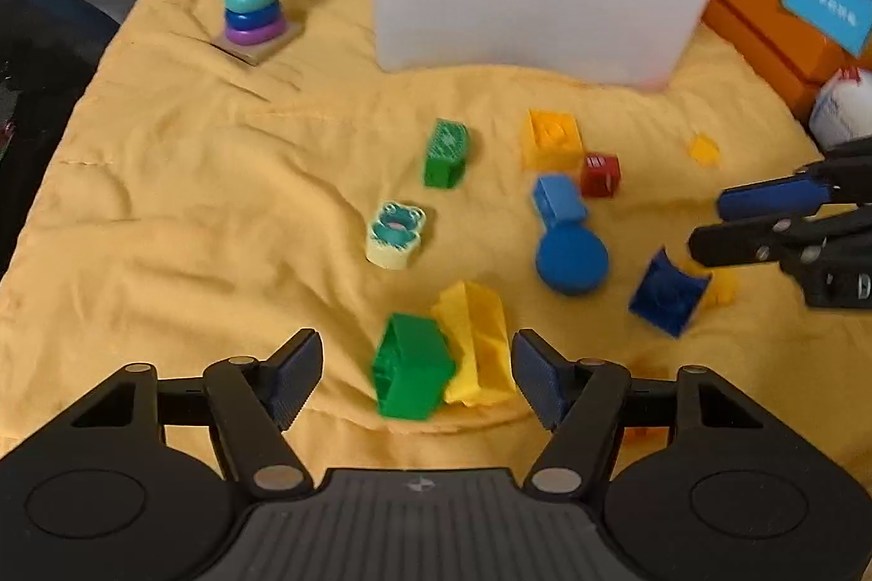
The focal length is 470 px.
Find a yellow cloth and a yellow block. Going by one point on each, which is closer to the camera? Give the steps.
Yellow cloth: at (176, 188), depth ≈ 24.8 cm
Yellow block: at (476, 342), depth ≈ 17.6 cm
Depths: 17.6 < 24.8
Closer to the camera: yellow block
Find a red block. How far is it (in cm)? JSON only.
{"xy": [600, 176], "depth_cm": 25.2}
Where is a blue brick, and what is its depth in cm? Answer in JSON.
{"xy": [554, 195], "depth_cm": 24.5}
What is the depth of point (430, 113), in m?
0.29
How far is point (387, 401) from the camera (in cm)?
17.0
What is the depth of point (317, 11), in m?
0.38
